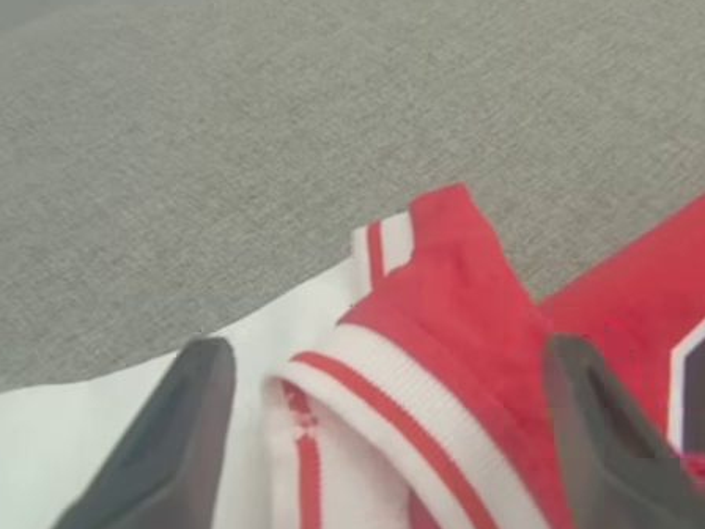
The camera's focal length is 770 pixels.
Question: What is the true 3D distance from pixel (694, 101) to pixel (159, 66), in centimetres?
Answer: 17.4

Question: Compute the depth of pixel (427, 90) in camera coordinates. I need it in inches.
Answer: 9.7

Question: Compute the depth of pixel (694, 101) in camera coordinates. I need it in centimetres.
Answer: 24.3

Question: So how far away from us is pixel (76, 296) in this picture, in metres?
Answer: 0.194

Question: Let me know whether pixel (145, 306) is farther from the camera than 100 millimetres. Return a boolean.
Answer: True

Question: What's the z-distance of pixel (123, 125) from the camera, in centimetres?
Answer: 23.9

